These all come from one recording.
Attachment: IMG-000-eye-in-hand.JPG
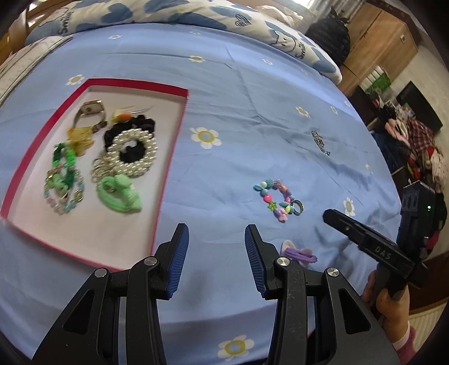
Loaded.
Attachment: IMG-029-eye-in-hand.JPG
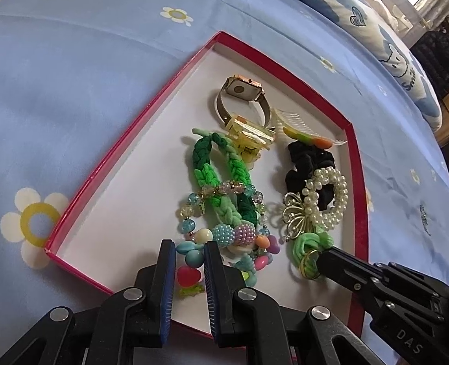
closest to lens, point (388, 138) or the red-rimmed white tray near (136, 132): the red-rimmed white tray near (136, 132)
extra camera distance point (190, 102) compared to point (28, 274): 11 centimetres
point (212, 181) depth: 16 centimetres
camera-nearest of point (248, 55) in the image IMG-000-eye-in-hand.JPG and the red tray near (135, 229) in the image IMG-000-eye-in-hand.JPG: the red tray near (135, 229) in the image IMG-000-eye-in-hand.JPG
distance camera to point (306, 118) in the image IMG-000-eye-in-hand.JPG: 41 centimetres
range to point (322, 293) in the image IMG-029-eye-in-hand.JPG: 18 centimetres
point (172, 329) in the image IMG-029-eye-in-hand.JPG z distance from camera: 11 centimetres
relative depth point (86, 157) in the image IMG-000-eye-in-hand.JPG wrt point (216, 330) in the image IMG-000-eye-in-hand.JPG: 5 centimetres
